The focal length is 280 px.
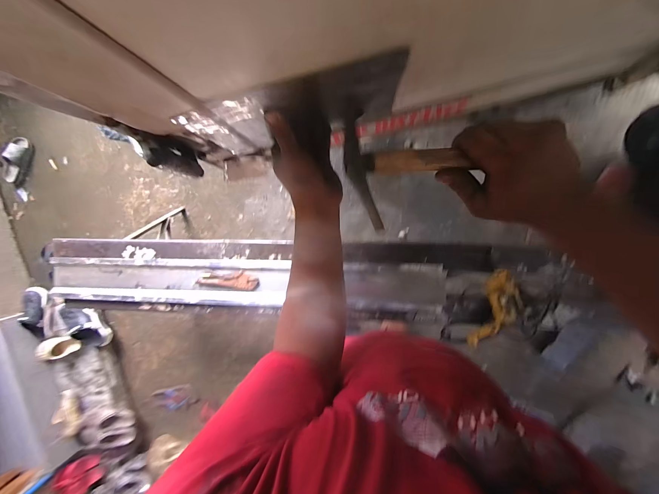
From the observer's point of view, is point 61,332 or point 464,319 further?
point 61,332

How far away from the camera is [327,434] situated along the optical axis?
0.25m

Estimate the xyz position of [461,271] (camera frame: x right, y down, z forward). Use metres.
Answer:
(0.429, 0.079, 0.923)

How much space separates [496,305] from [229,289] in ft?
2.86

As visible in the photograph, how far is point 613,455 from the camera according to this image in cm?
142.4

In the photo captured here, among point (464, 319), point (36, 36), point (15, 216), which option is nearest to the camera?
point (36, 36)

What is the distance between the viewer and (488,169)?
0.29 meters

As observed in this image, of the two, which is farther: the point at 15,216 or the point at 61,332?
the point at 15,216

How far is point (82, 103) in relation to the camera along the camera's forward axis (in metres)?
0.25

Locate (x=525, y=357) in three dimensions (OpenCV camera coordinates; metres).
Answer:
(0.982, 0.554, 1.421)

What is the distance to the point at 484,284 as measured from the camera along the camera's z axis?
894 millimetres

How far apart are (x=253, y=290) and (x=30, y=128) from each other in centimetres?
167.0

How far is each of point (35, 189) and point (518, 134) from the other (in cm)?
226.5

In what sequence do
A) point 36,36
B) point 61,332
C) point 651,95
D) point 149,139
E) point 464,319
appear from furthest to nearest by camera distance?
point 61,332 → point 651,95 → point 464,319 → point 149,139 → point 36,36

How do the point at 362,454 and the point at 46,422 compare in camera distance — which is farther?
the point at 46,422

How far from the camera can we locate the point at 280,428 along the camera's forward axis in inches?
9.96

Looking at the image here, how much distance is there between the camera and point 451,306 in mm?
940

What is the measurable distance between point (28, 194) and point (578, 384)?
3.09 m

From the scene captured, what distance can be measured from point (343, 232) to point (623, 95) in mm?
1293

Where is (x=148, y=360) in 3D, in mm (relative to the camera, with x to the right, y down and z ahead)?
(-968, 608, 1525)

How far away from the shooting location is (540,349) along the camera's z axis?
1380 millimetres

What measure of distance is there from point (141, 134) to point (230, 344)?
1407 mm

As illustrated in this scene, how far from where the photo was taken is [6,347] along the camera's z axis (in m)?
1.33
